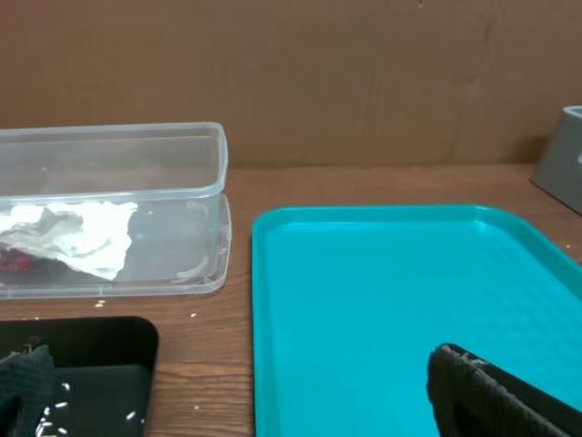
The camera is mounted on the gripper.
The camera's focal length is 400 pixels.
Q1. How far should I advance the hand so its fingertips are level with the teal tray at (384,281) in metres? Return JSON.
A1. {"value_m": 0.24}

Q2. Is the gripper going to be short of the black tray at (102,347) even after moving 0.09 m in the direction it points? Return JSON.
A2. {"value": true}

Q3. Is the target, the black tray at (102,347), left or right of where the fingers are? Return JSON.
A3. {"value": "left"}

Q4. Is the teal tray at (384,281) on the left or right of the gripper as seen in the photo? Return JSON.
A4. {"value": "right"}

